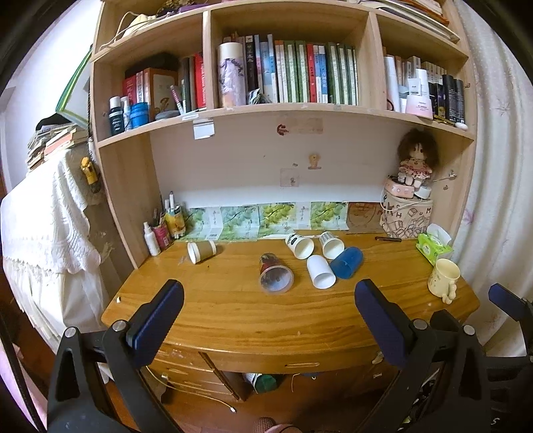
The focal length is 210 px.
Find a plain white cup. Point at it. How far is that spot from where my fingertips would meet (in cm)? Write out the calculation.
Where the fingertips would meet: pixel (266, 275), depth ≈ 13.1 cm
Plain white cup: pixel (320, 271), depth ≈ 50.5 cm
Ahead = object depth − fingertip depth = 50.5 − 13.1 = 37.4 cm
Right of the fingertips ≈ 13.9 cm
Down from the fingertips ≈ 9.3 cm
Total distance = √(ahead² + right² + down²) = √(37.4² + 13.9² + 9.3²) = 41.0 cm
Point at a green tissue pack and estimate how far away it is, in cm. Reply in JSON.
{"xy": [433, 248], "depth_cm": 51.6}
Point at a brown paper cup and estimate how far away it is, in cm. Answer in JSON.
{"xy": [200, 251], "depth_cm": 64.0}
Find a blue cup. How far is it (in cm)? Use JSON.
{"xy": [347, 262], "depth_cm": 53.1}
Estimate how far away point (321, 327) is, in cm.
41.2
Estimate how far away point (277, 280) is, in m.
0.56
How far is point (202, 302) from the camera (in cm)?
50.1
